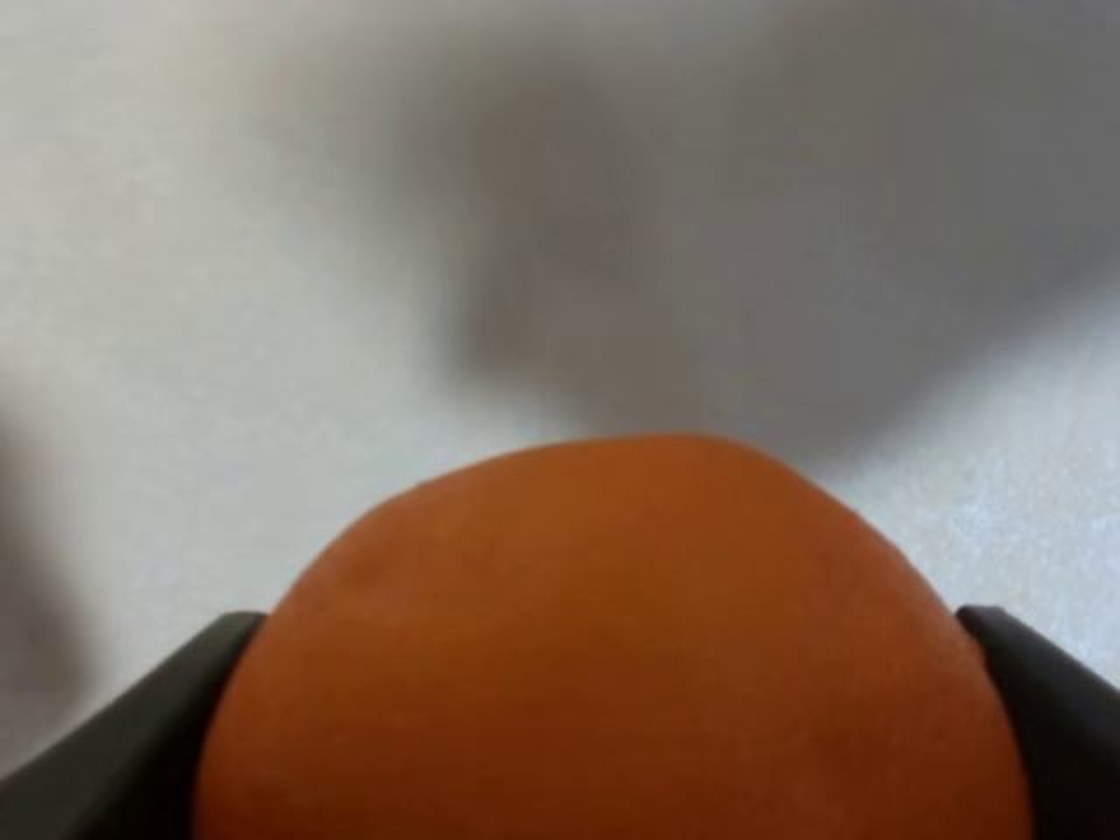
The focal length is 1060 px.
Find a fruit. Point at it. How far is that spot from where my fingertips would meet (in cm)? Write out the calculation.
Where the fingertips would meet: at (599, 685), depth: about 12.4 cm
Fruit: at (613, 648), depth: about 8.5 cm
Ahead = object depth - fingertip depth = 8.5 - 12.4 = -3.9 cm
Right of the fingertips: about 0.0 cm
Down from the fingertips: about -1.2 cm
Straight-line distance = sqrt(ahead^2 + right^2 + down^2) = sqrt((-3.9)^2 + 0.0^2 + (-1.2)^2) = 4.1 cm
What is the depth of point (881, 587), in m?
0.096
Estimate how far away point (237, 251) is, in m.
0.155
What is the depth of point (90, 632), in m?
0.187
